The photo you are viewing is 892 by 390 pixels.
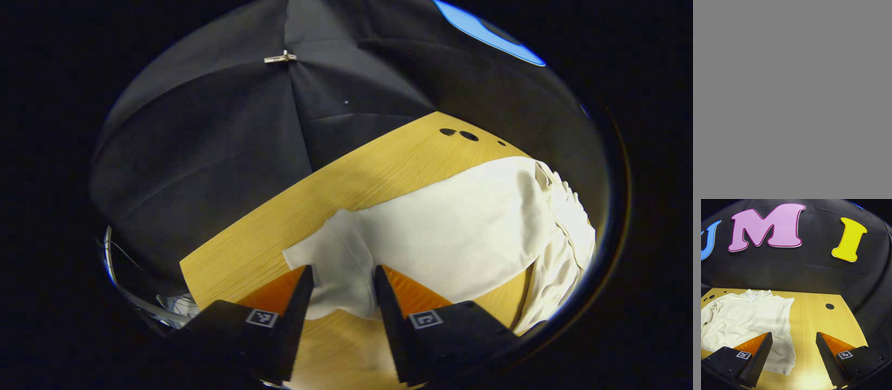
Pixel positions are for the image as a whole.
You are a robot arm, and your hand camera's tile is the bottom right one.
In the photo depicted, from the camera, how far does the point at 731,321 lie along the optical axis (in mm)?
300

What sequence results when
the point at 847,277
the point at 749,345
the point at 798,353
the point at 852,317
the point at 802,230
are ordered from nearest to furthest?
1. the point at 749,345
2. the point at 798,353
3. the point at 802,230
4. the point at 852,317
5. the point at 847,277

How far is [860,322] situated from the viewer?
570 mm

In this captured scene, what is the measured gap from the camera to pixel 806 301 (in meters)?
0.514

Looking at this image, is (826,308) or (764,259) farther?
(826,308)

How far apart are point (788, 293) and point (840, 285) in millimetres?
353

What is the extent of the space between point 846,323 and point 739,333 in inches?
19.77

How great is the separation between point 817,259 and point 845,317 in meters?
0.375

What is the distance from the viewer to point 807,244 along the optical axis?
0.339m

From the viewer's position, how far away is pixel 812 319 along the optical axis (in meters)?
0.392

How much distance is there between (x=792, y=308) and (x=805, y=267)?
0.252m

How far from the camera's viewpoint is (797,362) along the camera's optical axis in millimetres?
209

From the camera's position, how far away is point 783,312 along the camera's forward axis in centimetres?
38.4

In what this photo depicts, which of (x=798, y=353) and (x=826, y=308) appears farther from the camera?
(x=826, y=308)

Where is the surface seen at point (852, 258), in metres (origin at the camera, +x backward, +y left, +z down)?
(-0.380, -0.316, -0.231)

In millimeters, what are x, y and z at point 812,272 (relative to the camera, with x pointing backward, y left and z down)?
(-460, -88, -137)

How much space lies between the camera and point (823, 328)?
34.8 centimetres
